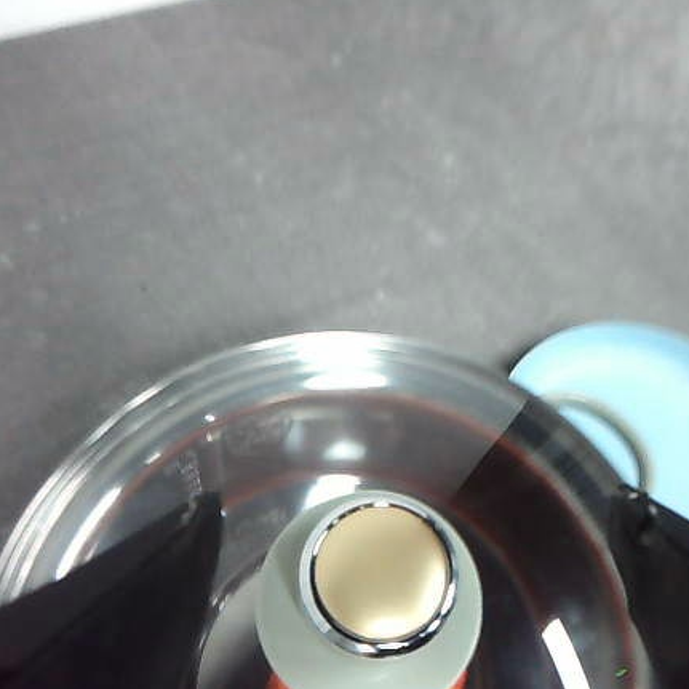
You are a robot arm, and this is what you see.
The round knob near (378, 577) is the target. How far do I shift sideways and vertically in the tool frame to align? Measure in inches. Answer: Go 0.4 in left and 2.2 in down.
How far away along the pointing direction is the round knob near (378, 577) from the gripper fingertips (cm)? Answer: Approx. 5.7 cm.
